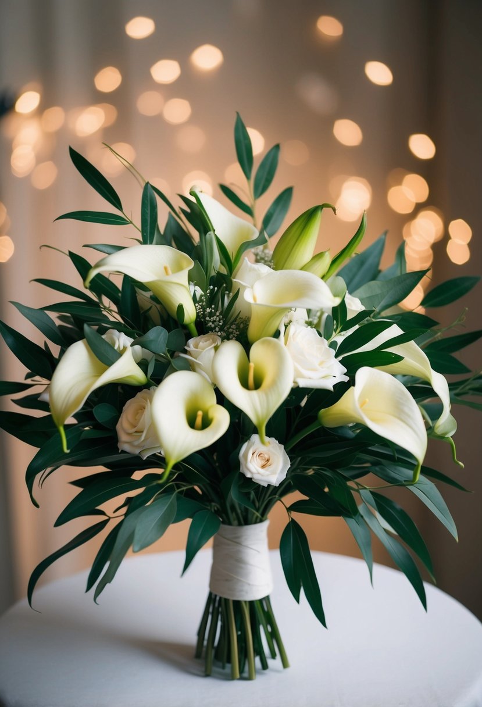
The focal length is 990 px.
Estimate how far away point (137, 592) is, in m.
1.410
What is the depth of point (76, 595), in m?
1.396
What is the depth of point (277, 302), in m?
1.006
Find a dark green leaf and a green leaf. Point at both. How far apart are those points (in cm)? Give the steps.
Dark green leaf: pixel (63, 552), depth ≈ 111.2 cm
Green leaf: pixel (396, 553), depth ≈ 112.2 cm
Difference in the image plane ≈ 37.5 cm
Depth difference = 112.2 − 111.2 = 1.0 cm
Total distance = √(difference in the image plane² + depth difference²) = √(37.5² + 1.0²) = 37.5 cm
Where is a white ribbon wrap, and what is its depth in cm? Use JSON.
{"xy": [241, 563], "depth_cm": 116.7}
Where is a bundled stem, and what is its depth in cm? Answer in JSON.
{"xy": [239, 635], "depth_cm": 119.3}
